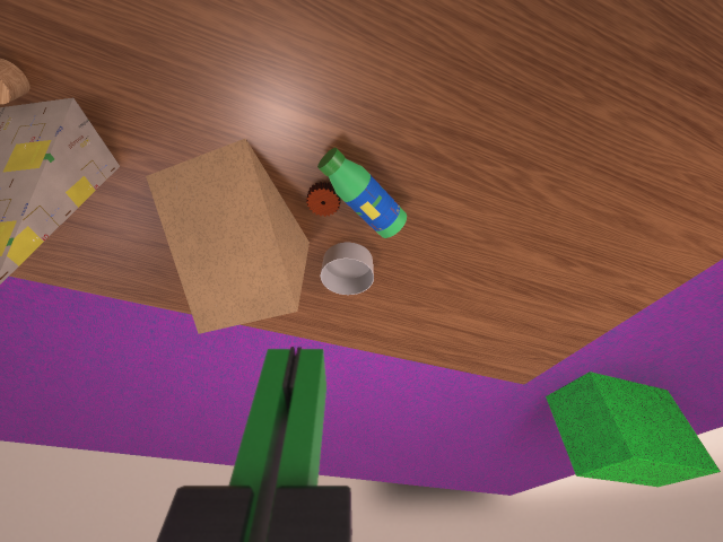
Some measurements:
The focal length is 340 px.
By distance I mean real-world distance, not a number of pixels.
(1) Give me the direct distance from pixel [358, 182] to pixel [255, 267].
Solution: About 0.159 m
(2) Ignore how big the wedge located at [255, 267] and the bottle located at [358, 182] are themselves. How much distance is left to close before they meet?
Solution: About 0.070 m
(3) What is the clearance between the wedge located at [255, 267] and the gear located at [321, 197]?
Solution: About 0.032 m
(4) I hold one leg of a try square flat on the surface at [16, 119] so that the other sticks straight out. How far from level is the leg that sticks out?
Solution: About 21°
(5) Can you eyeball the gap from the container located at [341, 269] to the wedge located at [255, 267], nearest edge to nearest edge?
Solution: About 0.028 m
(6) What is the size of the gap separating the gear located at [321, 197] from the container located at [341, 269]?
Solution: About 0.060 m
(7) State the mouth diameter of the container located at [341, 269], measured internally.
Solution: About 0.076 m
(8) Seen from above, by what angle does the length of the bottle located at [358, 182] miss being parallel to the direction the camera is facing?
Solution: About 41°
